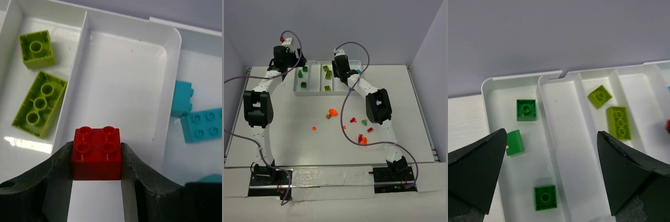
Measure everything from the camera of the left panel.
gap between jaw tips and the red two-by-two lego at pixel <96, 152>? (in m) -> Approx. 0.020 m
